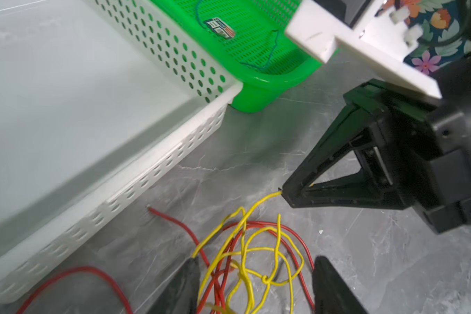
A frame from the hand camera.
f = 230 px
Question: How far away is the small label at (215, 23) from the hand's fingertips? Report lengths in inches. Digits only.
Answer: 16.2

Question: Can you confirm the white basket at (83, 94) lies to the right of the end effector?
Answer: no

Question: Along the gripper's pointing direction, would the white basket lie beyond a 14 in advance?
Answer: no

